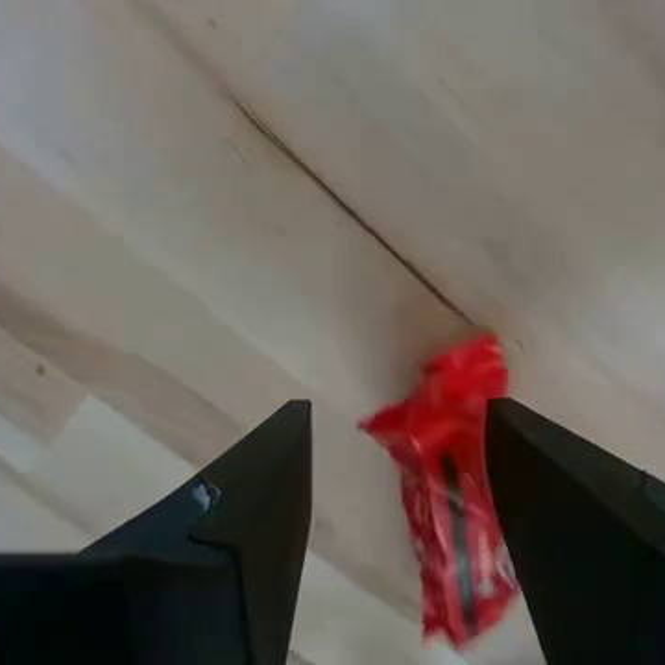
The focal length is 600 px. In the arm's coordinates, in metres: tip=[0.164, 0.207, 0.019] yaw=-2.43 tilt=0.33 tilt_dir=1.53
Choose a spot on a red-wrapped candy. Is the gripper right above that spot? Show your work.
Red-wrapped candy: pixel (449, 484)
Going straight down, the gripper lands at: (422, 394)
Offset right in the picture: about 0.008 m
Offset up in the picture: about -0.016 m
Picture right, in the arm's axes = (cos(yaw), sin(yaw)) = (cos(-2.43), sin(-2.43)) = (-0.757, -0.653)
Picture up, in the arm's axes = (-sin(yaw), cos(yaw)) = (0.653, -0.757)
Move = offset right * picture right + offset up * picture up = 0.008 * (-0.757, -0.653) + (-0.016) * (0.653, -0.757) = (-0.017, 0.007) m
New position = tip + move = (0.164, 0.207) + (-0.017, 0.007) = (0.147, 0.214) m
Distance to move = sqrt((-0.017)^2 + 0.007^2) = 0.018 m
Lined up (within 0.02 m)? 0.018 < 0.02, so yes
